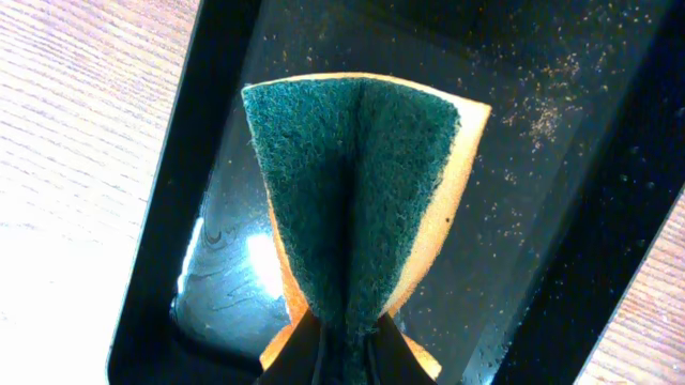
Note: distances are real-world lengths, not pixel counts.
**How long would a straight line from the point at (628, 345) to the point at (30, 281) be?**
about 320 mm

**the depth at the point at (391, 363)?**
about 65 mm

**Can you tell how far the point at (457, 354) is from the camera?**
about 185 mm

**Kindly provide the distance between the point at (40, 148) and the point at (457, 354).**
about 233 mm

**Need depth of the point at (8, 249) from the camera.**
about 173 mm

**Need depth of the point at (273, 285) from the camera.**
about 176 mm

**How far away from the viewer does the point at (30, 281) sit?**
about 177 mm

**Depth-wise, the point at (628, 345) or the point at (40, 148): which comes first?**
the point at (40, 148)

